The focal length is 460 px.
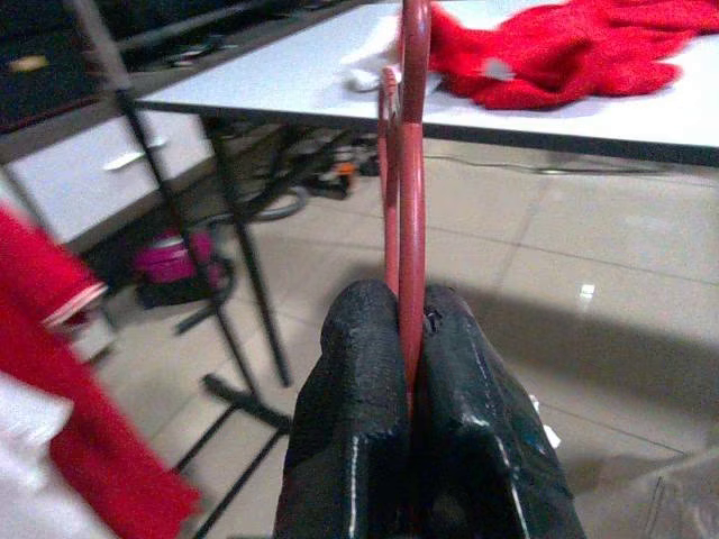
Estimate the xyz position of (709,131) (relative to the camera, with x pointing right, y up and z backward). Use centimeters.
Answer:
(29.0, 11.4, -37.3)

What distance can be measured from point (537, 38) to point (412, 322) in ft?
1.653

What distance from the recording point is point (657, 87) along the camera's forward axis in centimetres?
43.4

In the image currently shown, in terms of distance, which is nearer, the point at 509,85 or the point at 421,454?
the point at 421,454

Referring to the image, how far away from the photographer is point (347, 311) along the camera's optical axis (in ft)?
0.244

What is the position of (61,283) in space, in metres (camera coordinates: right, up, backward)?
(-0.277, -0.013, -0.416)

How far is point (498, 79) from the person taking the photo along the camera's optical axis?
0.451 meters

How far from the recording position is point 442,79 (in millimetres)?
507

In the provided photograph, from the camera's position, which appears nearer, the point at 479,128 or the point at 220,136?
the point at 479,128

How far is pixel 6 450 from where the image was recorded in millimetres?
409

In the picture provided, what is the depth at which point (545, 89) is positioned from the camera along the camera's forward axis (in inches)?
17.47

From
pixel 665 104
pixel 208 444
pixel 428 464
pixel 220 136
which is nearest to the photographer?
pixel 428 464

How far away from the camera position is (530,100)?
434 mm

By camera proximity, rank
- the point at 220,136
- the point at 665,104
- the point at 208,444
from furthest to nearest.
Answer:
the point at 208,444 → the point at 220,136 → the point at 665,104

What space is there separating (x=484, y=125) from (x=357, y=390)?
0.415 m

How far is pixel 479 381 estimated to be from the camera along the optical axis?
0.062 m

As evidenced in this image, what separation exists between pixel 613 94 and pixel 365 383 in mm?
494

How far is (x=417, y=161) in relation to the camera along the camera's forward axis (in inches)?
2.85

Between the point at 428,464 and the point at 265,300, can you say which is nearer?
the point at 428,464

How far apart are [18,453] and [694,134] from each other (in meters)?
0.658

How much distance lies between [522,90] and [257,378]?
886 mm

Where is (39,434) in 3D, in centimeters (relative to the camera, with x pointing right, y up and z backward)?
(-30.5, -15.6, -42.7)

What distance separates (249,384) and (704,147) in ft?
2.713
